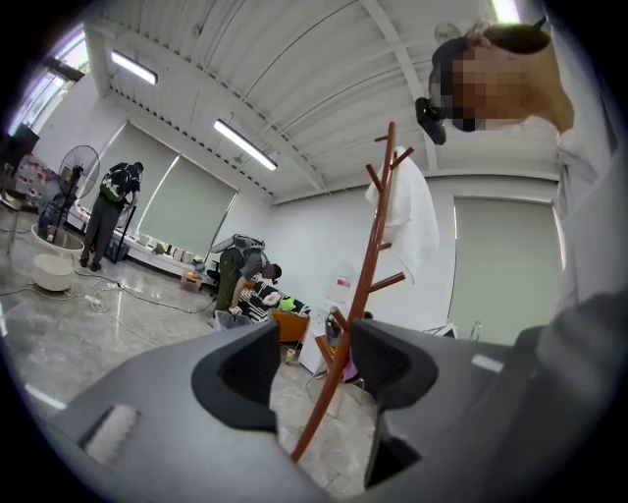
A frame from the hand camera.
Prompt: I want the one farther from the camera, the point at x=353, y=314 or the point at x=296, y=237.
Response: the point at x=296, y=237

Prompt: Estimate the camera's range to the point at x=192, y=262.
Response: around 2.7 m

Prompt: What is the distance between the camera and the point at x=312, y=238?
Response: around 2.6 m

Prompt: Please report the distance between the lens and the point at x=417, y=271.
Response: around 0.3 m

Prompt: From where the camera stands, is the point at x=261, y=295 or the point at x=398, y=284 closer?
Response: the point at x=398, y=284

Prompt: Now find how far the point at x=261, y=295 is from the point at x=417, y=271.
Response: around 2.8 m

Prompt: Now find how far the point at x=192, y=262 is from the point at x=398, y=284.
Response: around 3.8 m

